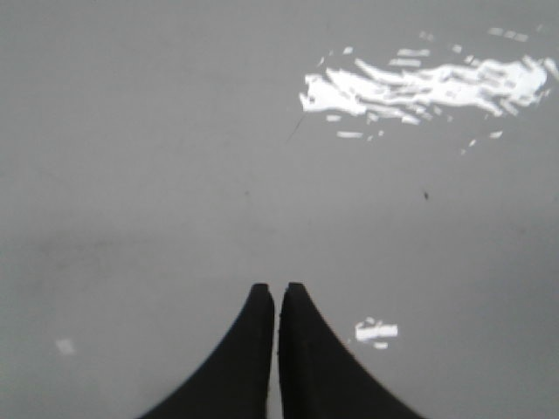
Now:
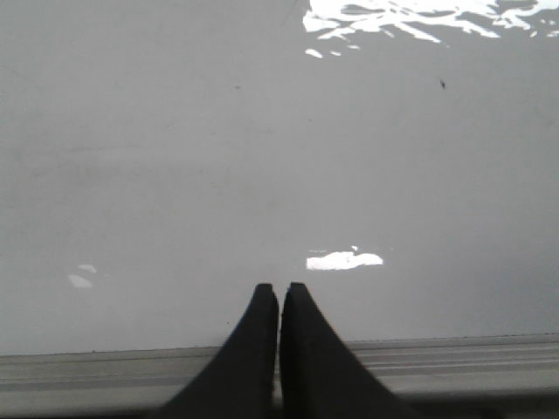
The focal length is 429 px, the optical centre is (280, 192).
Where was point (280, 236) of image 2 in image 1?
hidden
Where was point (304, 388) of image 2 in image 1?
on the gripper
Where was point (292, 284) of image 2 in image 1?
on the gripper
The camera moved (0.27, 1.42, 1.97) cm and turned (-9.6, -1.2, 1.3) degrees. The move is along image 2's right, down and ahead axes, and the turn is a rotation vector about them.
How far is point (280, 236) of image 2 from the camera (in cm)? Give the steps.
Same point in image 1: hidden, so can't triangulate
Depth by eye ≈ 16.0 cm
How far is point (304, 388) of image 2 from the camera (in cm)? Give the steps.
Same point in image 1: it moves with the camera, so can't triangulate
Depth by eye ≈ 6.9 cm
